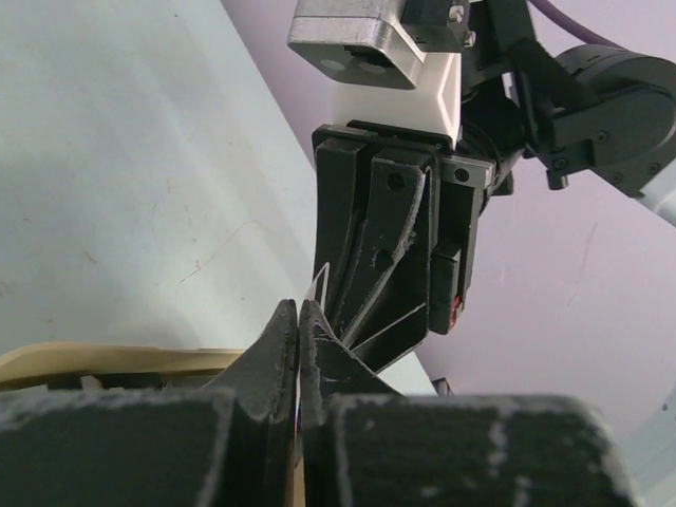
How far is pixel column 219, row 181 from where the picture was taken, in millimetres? It's roughly 387 mm from the lens.
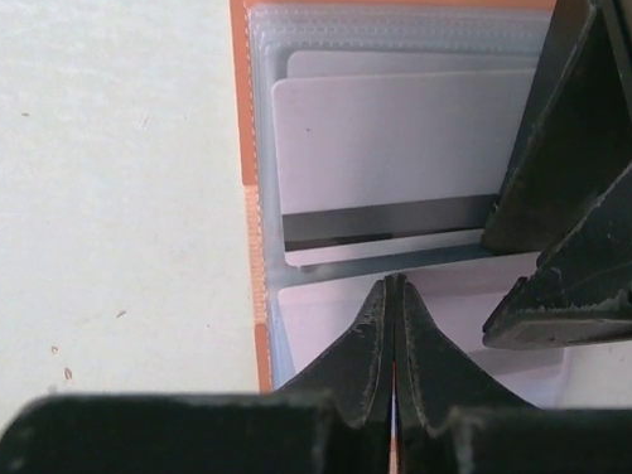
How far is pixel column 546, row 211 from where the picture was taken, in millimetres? It's roughly 132 mm from the lens.
